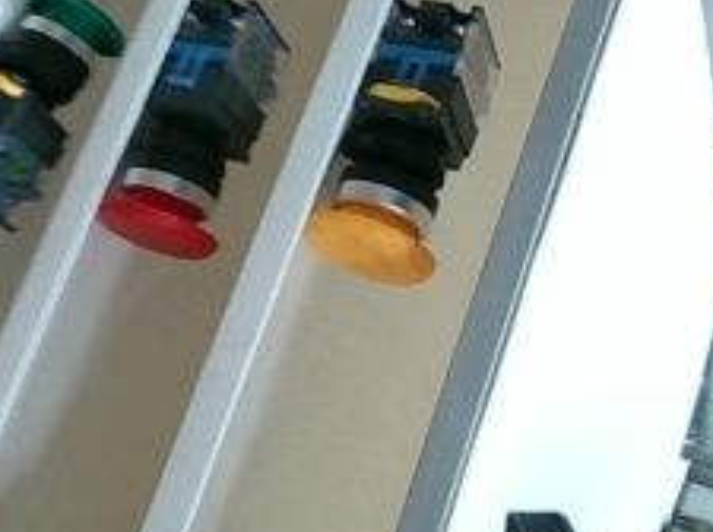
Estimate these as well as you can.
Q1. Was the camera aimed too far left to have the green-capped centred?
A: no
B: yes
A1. A

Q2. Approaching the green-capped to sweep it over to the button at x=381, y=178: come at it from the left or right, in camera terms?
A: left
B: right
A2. A

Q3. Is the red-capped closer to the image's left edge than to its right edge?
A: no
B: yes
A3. B

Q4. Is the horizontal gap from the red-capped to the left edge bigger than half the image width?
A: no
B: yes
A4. A

